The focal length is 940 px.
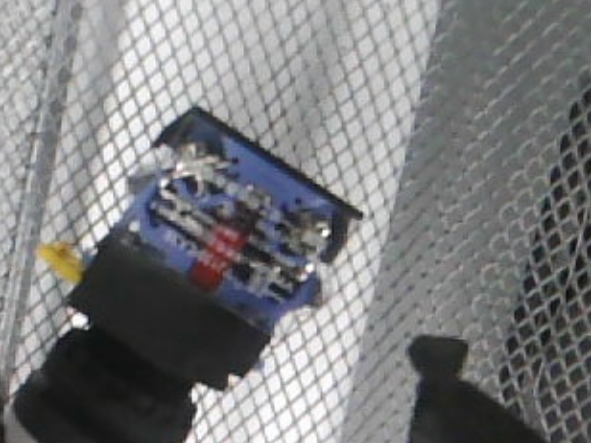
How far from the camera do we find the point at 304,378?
27.7 cm

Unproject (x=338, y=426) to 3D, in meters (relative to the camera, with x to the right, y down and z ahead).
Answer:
(0.012, 0.060, 0.278)

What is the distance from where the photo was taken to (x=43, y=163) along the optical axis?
268mm

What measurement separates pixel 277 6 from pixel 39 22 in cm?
6.8

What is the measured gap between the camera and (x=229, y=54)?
26.7 cm

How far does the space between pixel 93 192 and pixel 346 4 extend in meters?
0.09

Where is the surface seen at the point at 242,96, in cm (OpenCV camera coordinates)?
(-1.5, -3.6, 26.8)

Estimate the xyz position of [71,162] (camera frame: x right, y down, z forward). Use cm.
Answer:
(-6.5, -1.7, 26.9)

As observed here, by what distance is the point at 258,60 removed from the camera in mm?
267

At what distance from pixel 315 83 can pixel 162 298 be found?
107 mm

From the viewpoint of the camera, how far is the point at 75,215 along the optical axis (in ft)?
0.89

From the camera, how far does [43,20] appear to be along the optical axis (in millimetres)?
263

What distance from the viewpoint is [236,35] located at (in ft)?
0.87

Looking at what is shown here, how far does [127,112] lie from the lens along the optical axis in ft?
0.88

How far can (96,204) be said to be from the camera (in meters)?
0.27

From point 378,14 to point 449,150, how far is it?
0.141ft
